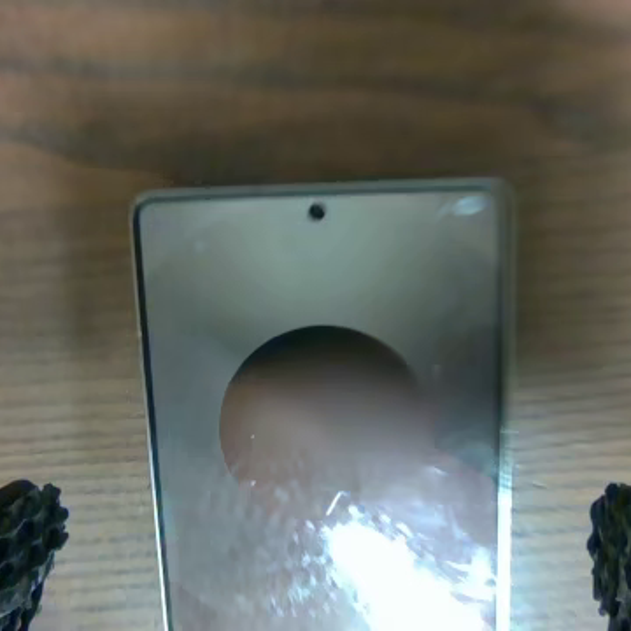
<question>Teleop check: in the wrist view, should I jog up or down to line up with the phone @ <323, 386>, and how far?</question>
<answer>0.8 cm up</answer>
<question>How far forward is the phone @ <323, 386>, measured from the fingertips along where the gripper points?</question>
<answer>2.7 cm</answer>
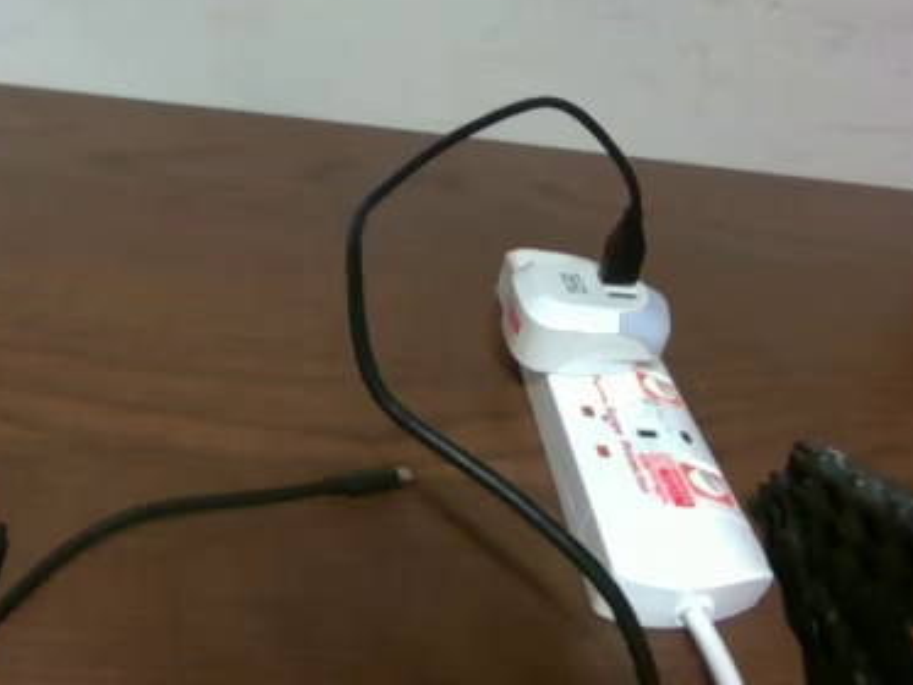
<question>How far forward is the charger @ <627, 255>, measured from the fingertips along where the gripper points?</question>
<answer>24.8 cm</answer>
